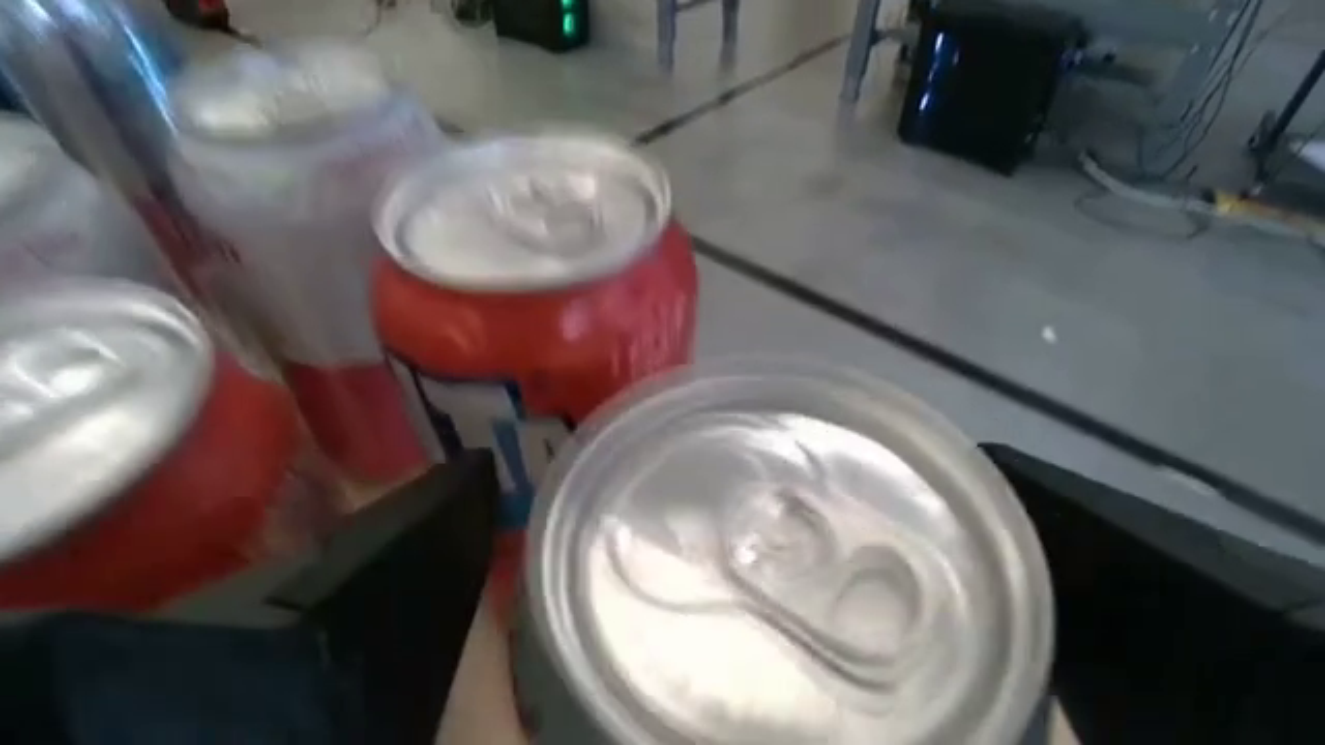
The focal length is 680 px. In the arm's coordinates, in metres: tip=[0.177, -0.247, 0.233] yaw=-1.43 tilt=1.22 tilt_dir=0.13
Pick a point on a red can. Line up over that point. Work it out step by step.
Red can: at (543, 292)
Spot straight below the gripper: (727, 492)
Error right in the image ~ -0.032 m
Error up in the image ~ 0.026 m
Image right, in the arm's axes = (cos(yaw), sin(yaw)) = (cos(-1.43), sin(-1.43)) = (0.140, -0.990)
Image up, in the arm's axes = (-sin(yaw), cos(yaw)) = (0.990, 0.140)
Move = error right * image right + error up * image up = -0.032 * (0.140, -0.990) + 0.026 * (0.990, 0.140) = (0.021, 0.035) m
Target = tip + move = (0.177, -0.247) + (0.021, 0.035) = (0.198, -0.212) m
Length of the move = sqrt(0.021**2 + 0.035**2) = 0.041 m
Lined up before moving (within 0.02 m)? 0.041 >= 0.02, so no
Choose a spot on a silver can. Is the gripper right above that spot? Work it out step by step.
Silver can: at (787, 559)
Spot straight below the gripper: (727, 492)
Error right in the image ~ 0.004 m
Error up in the image ~ -0.024 m
Image right, in the arm's axes = (cos(yaw), sin(yaw)) = (cos(-1.43), sin(-1.43)) = (0.140, -0.990)
Image up, in the arm's axes = (-sin(yaw), cos(yaw)) = (0.990, 0.140)
Move = error right * image right + error up * image up = 0.004 * (0.140, -0.990) + (-0.024) * (0.990, 0.140) = (-0.023, -0.007) m
Target = tip + move = (0.177, -0.247) + (-0.023, -0.007) = (0.154, -0.254) m
Length of the move = sqrt((-0.023)**2 + (-0.007)**2) = 0.024 m
Lined up (within 0.02 m)? 0.024 >= 0.02, so no
